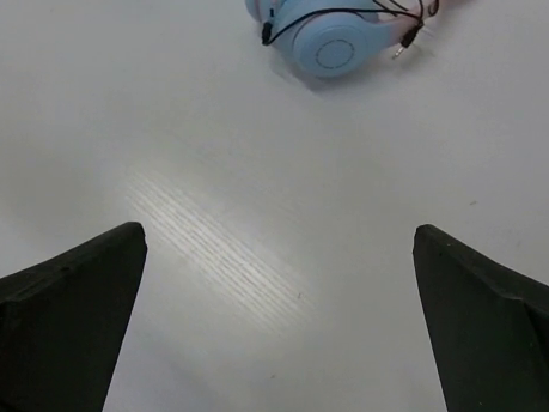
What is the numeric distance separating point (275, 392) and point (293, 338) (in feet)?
0.130

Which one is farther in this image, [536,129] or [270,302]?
[536,129]

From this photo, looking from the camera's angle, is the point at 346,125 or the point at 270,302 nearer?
the point at 270,302

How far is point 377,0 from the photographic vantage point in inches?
17.54

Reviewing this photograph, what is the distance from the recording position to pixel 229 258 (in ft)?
1.265

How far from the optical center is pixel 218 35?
459 mm

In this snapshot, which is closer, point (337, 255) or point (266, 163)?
point (337, 255)

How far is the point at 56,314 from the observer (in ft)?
0.325

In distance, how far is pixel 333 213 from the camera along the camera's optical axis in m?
0.390

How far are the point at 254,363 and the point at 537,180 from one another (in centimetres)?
27.4

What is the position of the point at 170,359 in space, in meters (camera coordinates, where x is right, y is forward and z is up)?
(-0.078, 0.365, -0.115)

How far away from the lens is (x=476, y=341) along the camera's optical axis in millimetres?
99

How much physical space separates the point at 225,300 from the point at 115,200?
0.430ft

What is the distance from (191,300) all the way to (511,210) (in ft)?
0.879

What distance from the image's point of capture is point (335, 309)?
365mm

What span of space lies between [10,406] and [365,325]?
0.992 ft

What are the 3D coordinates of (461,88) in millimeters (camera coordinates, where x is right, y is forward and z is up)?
(171, 416, 108)

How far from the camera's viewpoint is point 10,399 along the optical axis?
0.085 metres

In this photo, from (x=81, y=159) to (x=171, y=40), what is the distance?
146mm

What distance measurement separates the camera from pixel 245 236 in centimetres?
39.0

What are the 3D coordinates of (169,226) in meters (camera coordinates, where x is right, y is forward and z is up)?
(-0.088, 0.399, -0.017)
